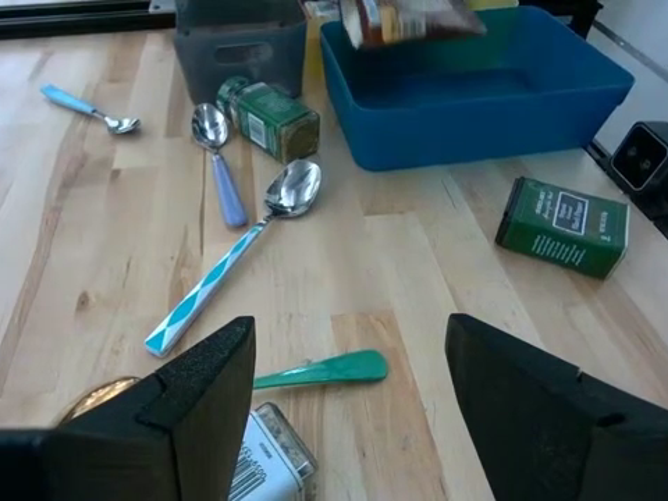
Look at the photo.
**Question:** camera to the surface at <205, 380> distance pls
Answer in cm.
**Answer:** 7.1 centimeters from the camera.

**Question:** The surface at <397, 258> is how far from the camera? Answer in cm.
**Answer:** It's about 34.5 centimeters away.

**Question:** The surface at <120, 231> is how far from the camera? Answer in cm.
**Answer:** Estimated at 35.6 centimeters.

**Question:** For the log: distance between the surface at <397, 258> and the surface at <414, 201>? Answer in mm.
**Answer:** 69 millimeters

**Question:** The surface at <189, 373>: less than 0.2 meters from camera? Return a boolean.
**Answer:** true

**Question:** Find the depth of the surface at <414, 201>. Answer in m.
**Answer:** Depth: 0.390 meters.

